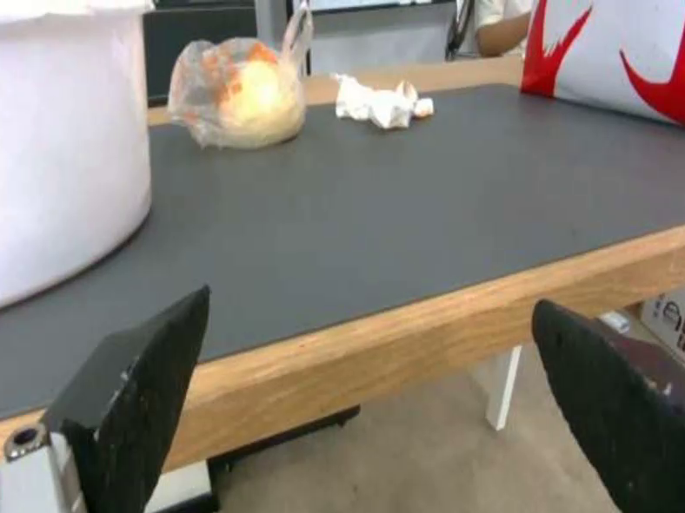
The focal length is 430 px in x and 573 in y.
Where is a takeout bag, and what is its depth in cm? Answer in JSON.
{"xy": [660, 59], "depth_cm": 38.1}
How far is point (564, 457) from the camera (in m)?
1.262
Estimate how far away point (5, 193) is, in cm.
17.1
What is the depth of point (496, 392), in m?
1.290
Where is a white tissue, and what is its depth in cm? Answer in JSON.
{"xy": [390, 109], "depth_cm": 41.6}
